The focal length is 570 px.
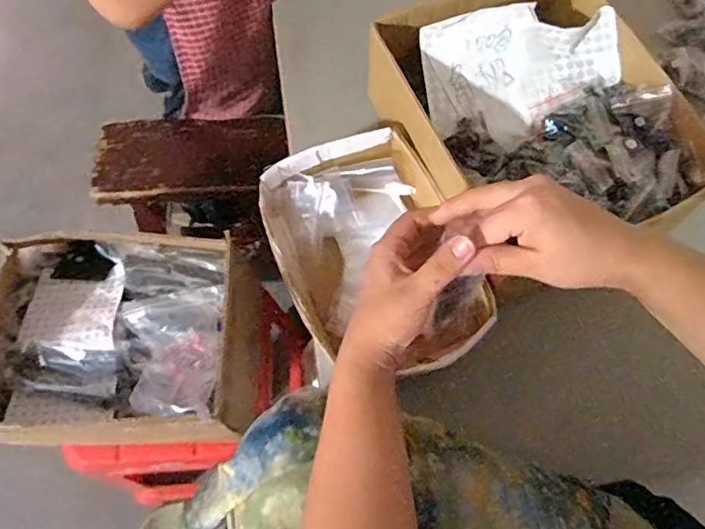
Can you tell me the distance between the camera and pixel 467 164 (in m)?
0.61

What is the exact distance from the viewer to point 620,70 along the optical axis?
0.62 m

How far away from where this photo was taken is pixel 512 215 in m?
0.38

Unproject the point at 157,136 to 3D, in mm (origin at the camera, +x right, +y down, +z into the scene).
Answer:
(-367, -243, 1089)

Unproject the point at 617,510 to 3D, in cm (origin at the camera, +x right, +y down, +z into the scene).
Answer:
(22.8, 21.0, 48.3)

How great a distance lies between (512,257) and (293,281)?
24.7 centimetres

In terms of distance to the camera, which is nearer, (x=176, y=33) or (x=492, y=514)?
(x=492, y=514)

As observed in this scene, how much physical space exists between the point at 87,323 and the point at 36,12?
1857 millimetres

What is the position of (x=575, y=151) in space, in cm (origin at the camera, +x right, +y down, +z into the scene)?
(23.2, -11.7, 58.0)

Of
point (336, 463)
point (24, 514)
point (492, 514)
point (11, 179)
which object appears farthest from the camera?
point (11, 179)

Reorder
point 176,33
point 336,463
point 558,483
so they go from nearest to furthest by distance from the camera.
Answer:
point 336,463 → point 558,483 → point 176,33

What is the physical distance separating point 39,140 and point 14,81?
8.85 inches

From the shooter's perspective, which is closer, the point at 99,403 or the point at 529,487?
the point at 529,487

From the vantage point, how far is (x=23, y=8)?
2.08 meters

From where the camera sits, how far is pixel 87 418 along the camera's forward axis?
2.414 ft

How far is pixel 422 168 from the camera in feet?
1.99

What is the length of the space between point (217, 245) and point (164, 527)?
16.36 inches

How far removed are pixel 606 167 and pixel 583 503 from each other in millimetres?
320

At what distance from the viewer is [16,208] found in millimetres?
2065

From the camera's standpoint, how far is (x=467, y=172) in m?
0.60

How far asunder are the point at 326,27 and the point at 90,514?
1334 millimetres

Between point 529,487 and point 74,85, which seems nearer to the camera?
point 529,487

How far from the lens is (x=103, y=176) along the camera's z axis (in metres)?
1.05
